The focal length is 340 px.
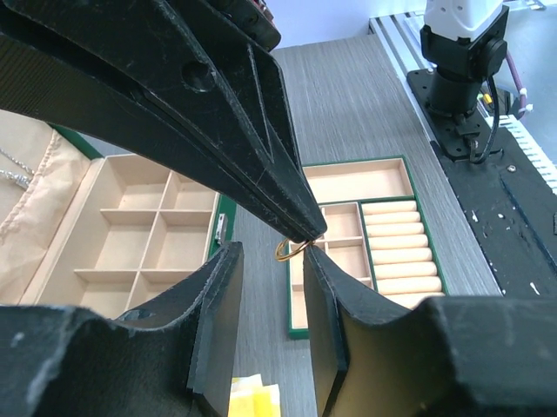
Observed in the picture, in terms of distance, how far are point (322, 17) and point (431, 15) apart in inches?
13.87

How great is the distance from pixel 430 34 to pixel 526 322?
458 millimetres

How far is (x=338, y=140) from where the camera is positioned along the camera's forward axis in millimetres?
495

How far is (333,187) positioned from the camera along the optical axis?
1.435 ft

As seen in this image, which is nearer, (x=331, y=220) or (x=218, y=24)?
(x=218, y=24)

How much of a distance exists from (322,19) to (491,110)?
37.9 centimetres

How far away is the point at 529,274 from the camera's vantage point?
1.129ft

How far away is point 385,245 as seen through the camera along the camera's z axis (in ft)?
1.197

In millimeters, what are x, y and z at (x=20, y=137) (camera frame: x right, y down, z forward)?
(-281, -79, 366)

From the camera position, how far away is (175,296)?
8.6 cm

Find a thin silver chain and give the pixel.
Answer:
(21, 179)

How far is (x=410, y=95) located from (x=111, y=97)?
0.531 meters

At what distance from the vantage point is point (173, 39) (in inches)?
3.36

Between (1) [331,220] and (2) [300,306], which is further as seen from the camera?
(1) [331,220]

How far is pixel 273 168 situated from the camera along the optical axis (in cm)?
12.2

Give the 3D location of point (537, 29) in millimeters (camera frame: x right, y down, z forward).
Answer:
(452, -317, 593)

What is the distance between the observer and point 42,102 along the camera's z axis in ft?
0.288
